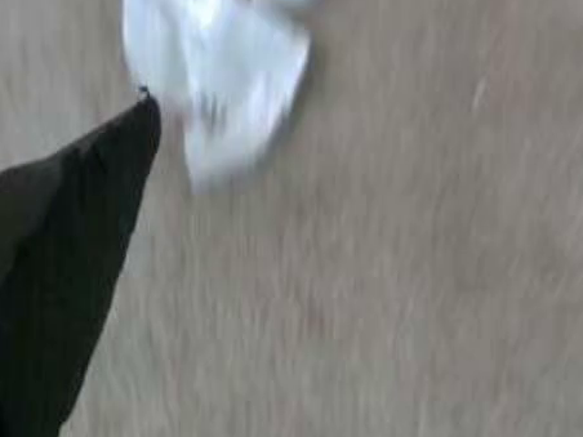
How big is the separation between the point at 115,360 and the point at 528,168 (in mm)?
191

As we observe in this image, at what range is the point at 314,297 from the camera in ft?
0.865

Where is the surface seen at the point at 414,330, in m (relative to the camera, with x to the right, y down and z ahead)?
(0.050, 0.034, 0.250)

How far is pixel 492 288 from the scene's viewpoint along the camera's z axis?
0.239 meters

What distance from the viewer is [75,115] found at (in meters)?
0.301

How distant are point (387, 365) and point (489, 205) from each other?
6.4 cm

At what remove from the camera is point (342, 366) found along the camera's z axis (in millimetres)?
260

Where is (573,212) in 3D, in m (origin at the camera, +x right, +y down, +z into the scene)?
(0.109, -0.001, 0.229)

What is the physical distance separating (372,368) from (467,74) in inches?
3.85

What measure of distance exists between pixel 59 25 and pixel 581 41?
0.237 m

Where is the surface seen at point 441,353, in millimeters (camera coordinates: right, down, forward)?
(60, 40, 246)

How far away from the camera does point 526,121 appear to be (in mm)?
234

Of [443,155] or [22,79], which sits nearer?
[443,155]

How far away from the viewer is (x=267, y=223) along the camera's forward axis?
0.886 feet

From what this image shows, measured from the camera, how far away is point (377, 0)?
253mm

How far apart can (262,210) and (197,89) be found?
0.047 meters

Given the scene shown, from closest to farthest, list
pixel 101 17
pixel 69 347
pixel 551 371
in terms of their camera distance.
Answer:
pixel 69 347
pixel 551 371
pixel 101 17

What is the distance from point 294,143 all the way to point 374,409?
0.291 ft

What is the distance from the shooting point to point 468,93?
241 millimetres

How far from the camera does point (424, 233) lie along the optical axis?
0.248 meters

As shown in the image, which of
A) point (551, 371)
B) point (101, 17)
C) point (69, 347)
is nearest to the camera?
point (69, 347)

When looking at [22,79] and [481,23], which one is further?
[22,79]

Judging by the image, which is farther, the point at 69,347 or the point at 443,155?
the point at 443,155
